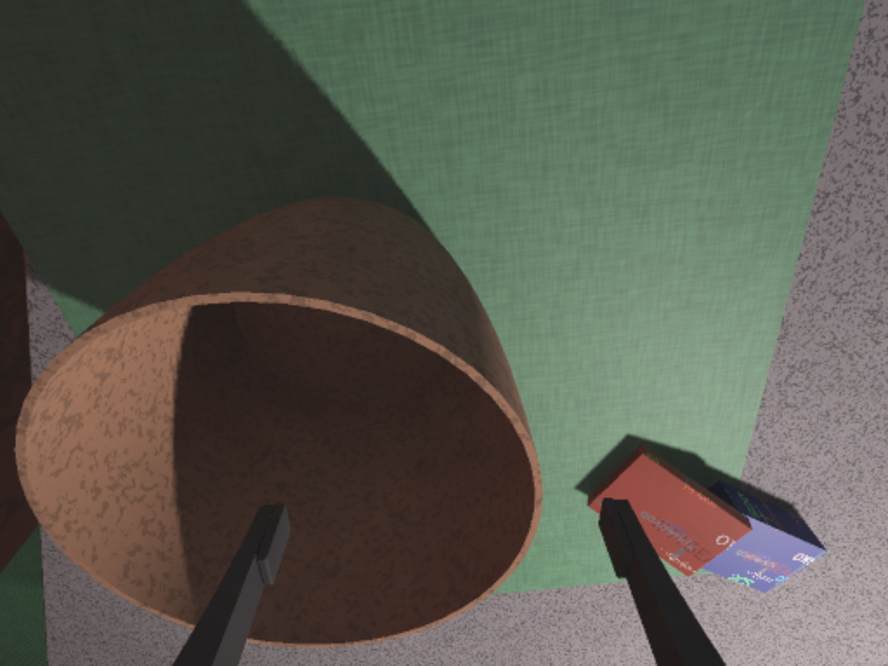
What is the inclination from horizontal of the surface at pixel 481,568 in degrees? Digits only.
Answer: 89
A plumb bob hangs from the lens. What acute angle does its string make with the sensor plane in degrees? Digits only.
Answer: 58
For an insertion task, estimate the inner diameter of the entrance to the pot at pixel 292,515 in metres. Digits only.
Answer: 0.159
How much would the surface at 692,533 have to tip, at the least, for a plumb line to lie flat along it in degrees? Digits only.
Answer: 69
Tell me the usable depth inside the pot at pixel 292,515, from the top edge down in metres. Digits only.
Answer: 0.136
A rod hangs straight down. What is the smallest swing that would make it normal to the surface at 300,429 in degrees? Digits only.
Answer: 79
